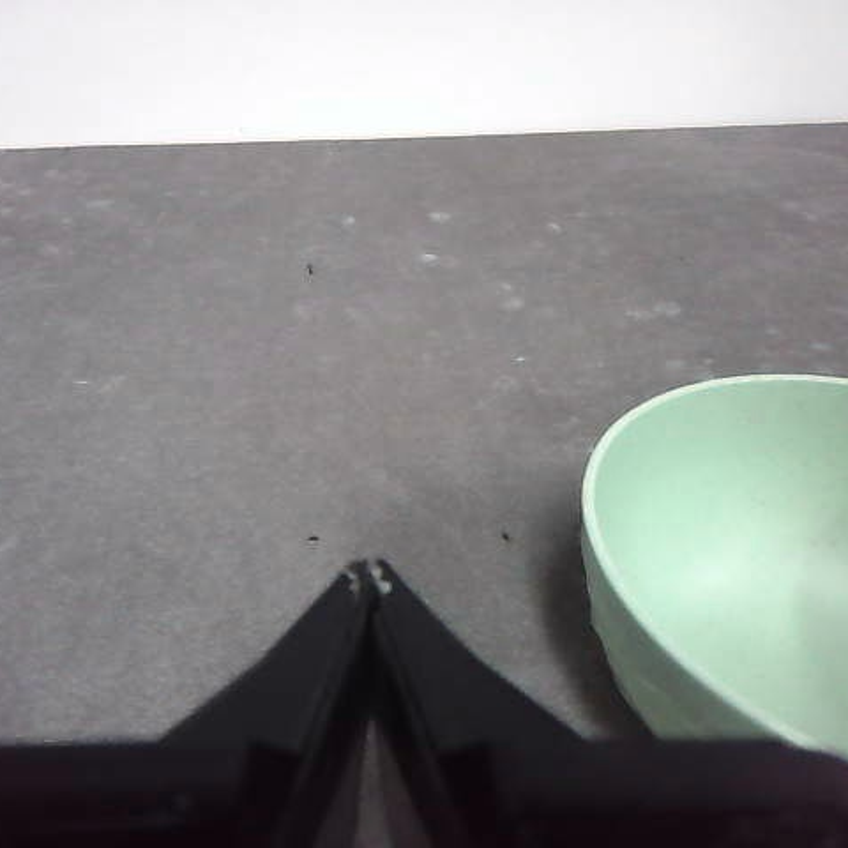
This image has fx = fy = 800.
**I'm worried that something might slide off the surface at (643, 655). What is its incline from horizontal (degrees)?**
79°

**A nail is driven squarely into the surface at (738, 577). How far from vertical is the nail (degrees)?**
40°

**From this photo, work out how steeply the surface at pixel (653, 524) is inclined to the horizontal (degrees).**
68°

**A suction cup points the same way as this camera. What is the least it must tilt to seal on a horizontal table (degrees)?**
55°

